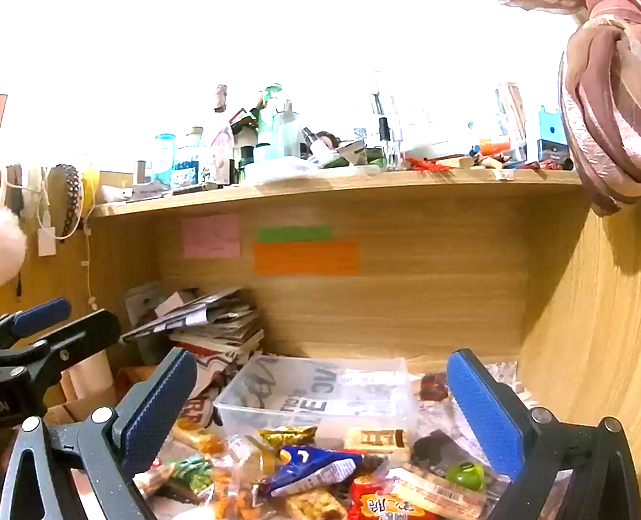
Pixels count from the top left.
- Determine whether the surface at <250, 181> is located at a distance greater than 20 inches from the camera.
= nope
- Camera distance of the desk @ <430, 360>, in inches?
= 19.9
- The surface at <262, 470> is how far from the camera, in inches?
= 8.8
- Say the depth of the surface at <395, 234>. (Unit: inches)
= 19.5
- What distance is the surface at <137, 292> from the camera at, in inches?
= 21.6
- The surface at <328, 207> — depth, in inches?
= 20.3
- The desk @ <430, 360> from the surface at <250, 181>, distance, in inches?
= 17.2
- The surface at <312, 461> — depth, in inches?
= 9.4
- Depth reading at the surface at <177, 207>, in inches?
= 14.0
